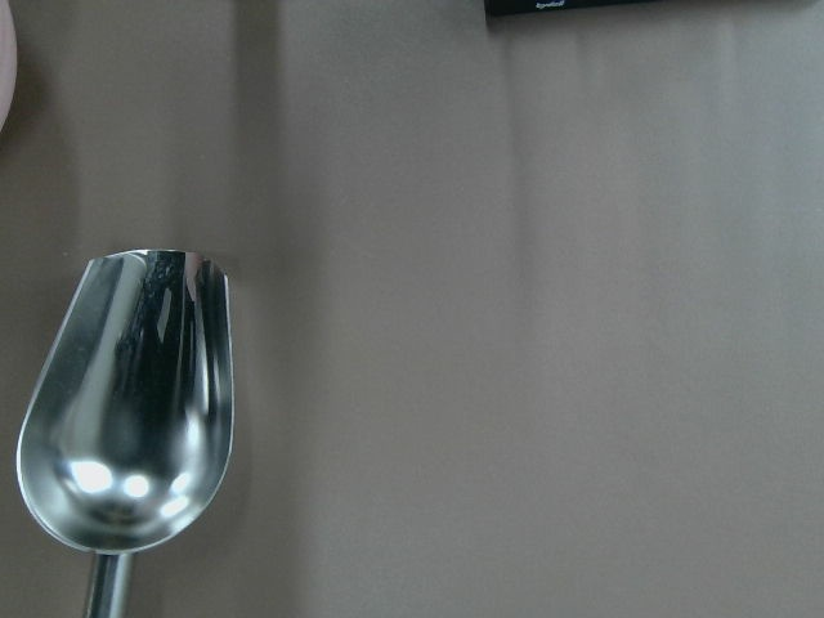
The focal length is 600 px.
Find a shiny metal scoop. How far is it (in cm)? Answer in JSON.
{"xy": [129, 401], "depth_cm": 27.3}
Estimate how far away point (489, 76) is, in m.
0.332
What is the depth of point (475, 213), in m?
0.329
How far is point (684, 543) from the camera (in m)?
0.328
